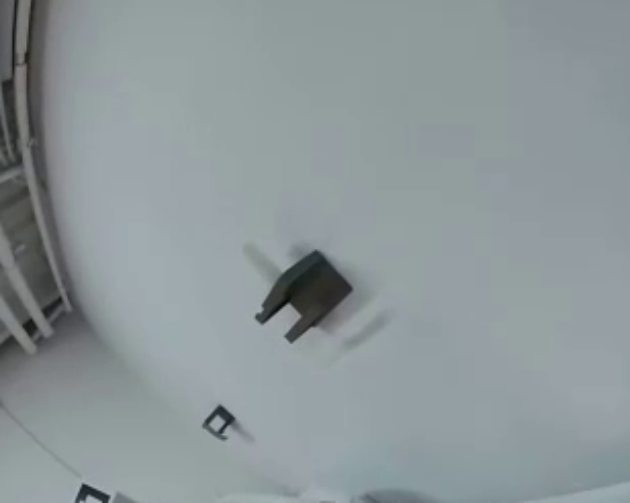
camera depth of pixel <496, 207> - 37.1 cm
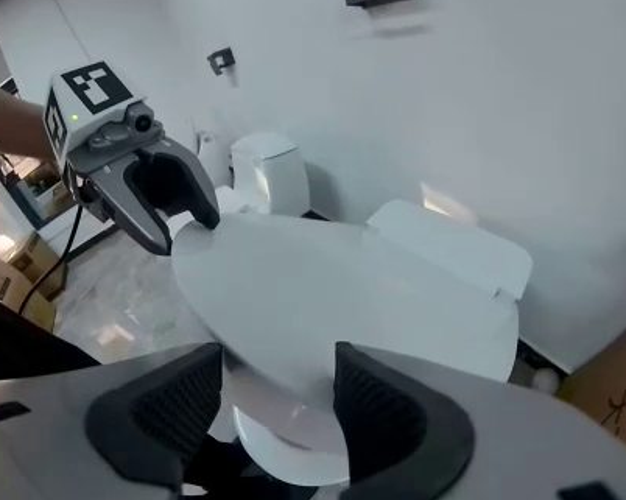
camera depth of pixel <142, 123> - 16.5 cm
